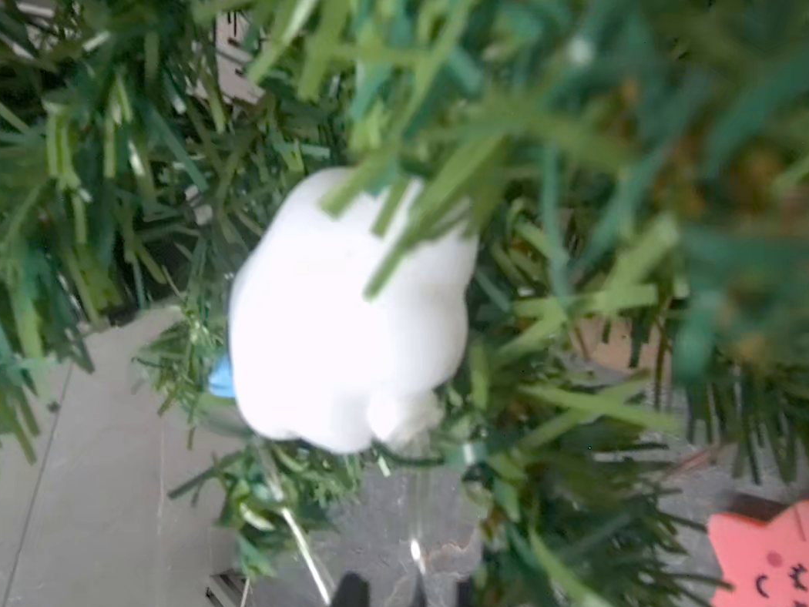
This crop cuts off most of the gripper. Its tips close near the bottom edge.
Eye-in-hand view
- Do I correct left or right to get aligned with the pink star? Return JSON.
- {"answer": "right"}
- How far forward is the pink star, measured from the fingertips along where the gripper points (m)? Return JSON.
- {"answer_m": 0.056}
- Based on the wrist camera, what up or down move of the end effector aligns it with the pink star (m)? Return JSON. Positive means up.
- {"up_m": -0.081}
